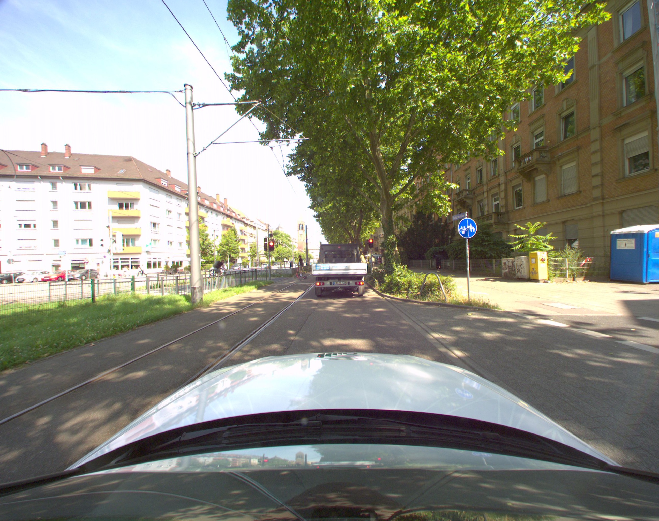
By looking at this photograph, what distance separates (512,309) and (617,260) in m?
8.24

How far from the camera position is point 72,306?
8881 millimetres

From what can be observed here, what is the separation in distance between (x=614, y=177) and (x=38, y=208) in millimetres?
64222

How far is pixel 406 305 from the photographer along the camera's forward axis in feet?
25.4

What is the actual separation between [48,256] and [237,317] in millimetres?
50626

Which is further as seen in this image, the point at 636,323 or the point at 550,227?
the point at 550,227

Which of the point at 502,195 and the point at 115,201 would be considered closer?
the point at 502,195

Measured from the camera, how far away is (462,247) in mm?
17796

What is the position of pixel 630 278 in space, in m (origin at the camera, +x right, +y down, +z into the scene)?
(11.85, 0.78, 9.87)

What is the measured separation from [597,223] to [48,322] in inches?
955

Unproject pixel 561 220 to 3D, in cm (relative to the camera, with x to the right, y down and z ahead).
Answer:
(1536, -253, 1664)

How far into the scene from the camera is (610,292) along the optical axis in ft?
26.6

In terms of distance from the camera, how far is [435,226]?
95.3 ft

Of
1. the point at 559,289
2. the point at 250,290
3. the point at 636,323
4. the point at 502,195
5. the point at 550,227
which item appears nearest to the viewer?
the point at 636,323

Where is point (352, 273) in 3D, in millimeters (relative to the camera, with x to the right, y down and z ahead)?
(684, 524, 9281)

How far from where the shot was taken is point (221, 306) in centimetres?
861

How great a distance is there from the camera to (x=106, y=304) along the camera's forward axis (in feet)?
28.6

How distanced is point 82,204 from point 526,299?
194ft

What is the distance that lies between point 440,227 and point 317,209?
14535 mm

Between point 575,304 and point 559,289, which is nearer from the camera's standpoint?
point 575,304

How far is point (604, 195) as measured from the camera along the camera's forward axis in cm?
1388

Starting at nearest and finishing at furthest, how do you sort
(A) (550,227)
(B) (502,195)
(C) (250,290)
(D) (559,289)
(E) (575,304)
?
(E) (575,304) < (D) (559,289) < (C) (250,290) < (A) (550,227) < (B) (502,195)

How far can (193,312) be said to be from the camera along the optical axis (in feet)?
25.5
